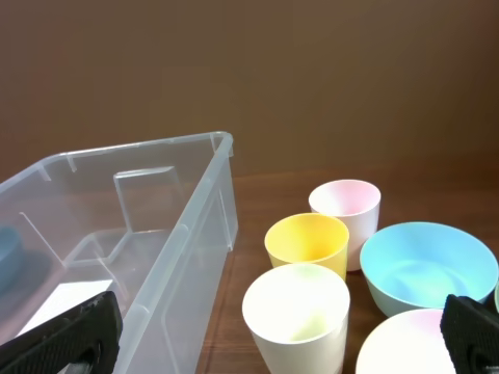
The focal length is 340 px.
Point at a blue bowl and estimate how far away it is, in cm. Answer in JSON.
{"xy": [425, 261], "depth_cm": 36.4}
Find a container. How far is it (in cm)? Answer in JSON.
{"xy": [111, 218], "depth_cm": 50.3}
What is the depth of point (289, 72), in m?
0.550
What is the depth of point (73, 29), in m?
0.533
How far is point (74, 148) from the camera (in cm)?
63.4
